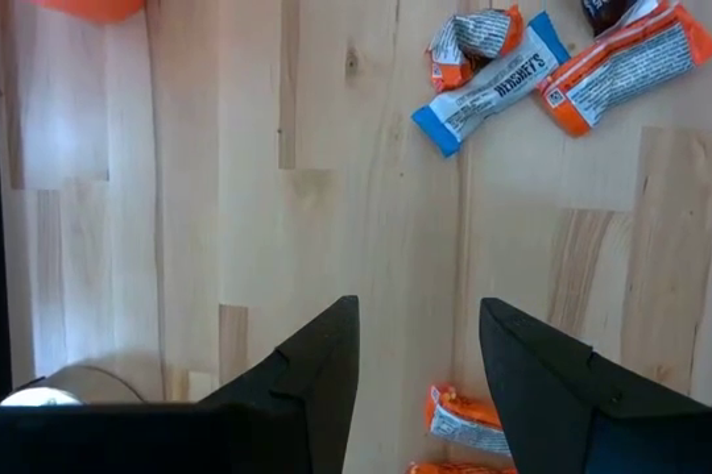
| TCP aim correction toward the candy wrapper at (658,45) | right: 13 centimeters, up: 8 centimeters |
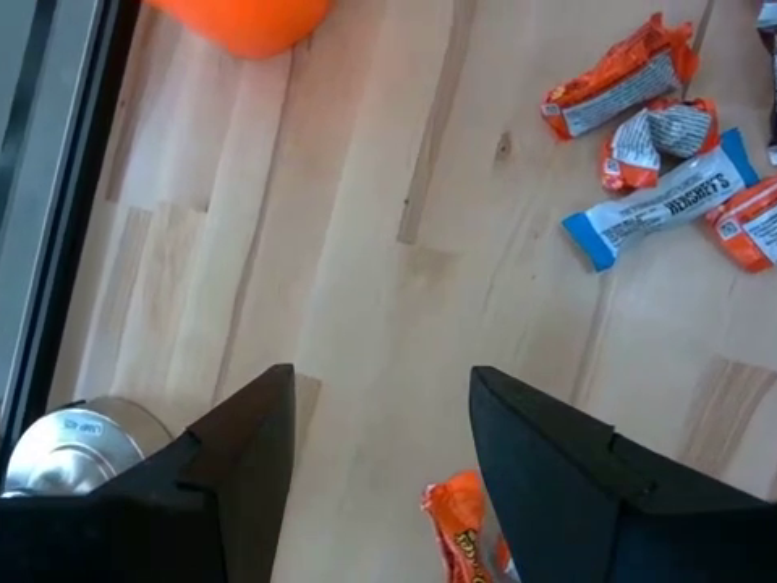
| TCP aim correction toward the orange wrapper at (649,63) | right: 15 centimeters, up: 8 centimeters |
